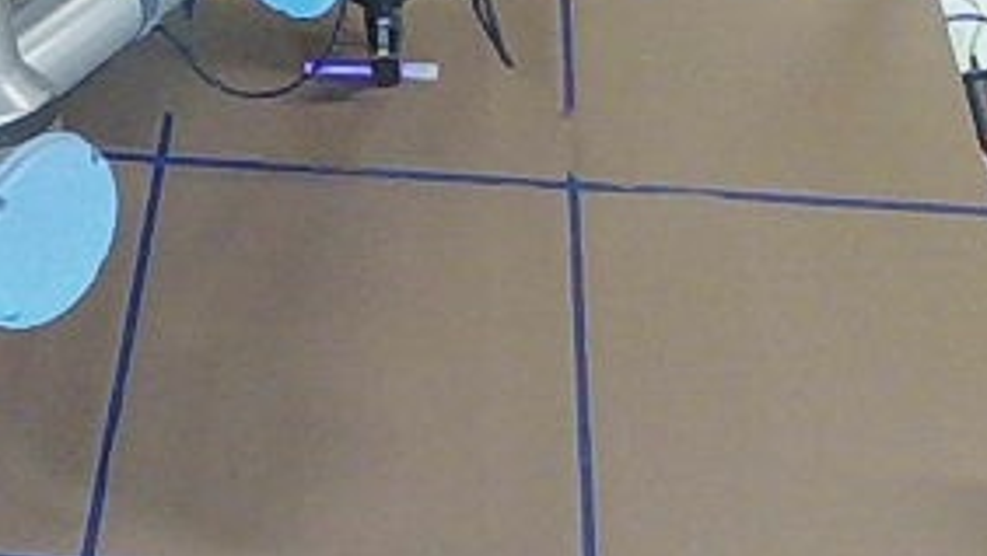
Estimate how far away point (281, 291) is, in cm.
116.8
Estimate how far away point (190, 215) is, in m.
1.217
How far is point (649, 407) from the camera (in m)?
1.104
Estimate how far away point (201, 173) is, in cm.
124.7
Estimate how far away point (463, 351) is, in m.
1.137
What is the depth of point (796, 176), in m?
1.244
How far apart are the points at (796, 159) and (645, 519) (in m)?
0.417
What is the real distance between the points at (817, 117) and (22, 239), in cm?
87.9
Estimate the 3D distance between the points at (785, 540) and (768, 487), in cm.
4.4
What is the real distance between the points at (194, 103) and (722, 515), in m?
0.629
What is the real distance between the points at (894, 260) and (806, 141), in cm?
14.8
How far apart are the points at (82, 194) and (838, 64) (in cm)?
89.3
